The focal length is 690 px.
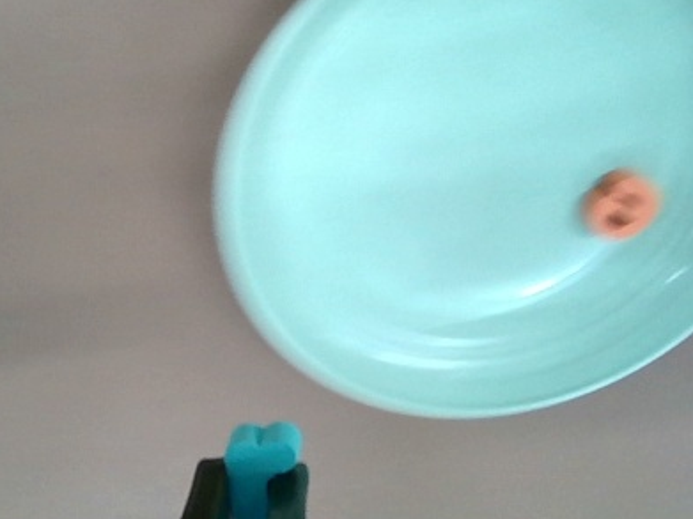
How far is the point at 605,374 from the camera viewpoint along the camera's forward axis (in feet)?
0.94

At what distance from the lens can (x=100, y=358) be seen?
292 millimetres

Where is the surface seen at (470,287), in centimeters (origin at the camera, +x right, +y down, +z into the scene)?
(5.0, 1.1, 28.3)

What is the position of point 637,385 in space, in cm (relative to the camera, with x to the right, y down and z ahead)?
(13.5, 5.9, 32.8)

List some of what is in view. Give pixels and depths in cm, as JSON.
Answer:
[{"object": "green plate", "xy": [438, 57], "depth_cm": 22.9}, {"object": "teal letter", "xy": [259, 468], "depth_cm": 14.6}]

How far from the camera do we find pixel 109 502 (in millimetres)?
345

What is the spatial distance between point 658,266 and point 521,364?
0.07 m

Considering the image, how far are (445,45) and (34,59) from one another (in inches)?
5.35

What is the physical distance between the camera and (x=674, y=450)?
35.6 centimetres

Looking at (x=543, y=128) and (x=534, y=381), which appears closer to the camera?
(x=543, y=128)

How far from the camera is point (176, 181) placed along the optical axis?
249 millimetres

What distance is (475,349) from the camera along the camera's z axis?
293 millimetres

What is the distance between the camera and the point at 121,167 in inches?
9.59

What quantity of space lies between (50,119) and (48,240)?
50 mm

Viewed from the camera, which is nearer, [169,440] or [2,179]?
[2,179]

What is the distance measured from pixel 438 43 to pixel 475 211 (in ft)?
0.22

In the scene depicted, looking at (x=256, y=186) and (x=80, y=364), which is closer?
(x=256, y=186)

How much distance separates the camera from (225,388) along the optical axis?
12.14 inches
